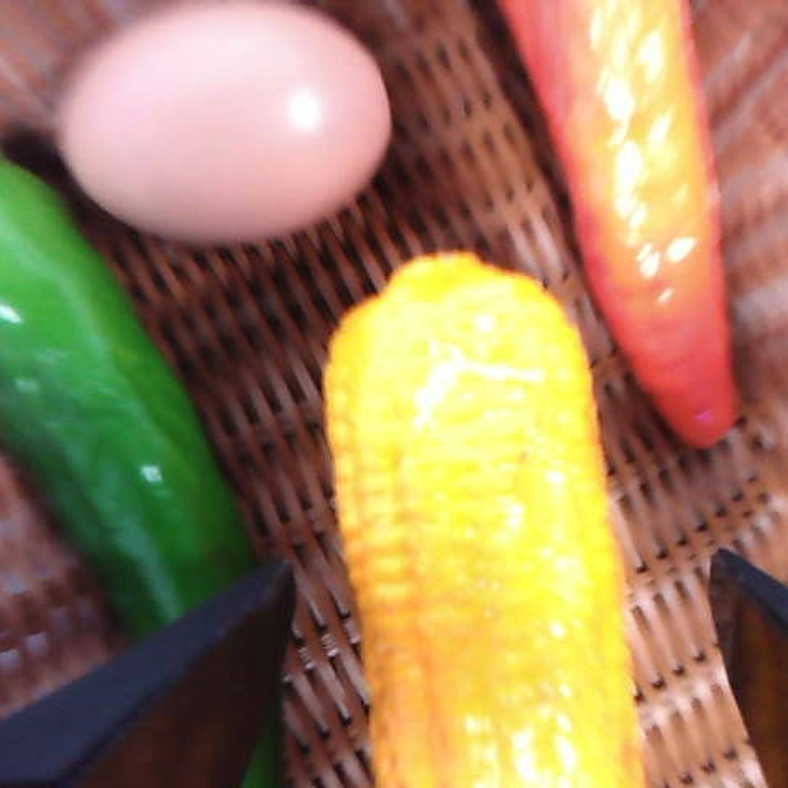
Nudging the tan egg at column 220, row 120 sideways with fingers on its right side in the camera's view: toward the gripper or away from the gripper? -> away from the gripper
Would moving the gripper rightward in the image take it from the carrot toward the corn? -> no
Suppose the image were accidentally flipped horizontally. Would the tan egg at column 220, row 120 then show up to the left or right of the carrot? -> right
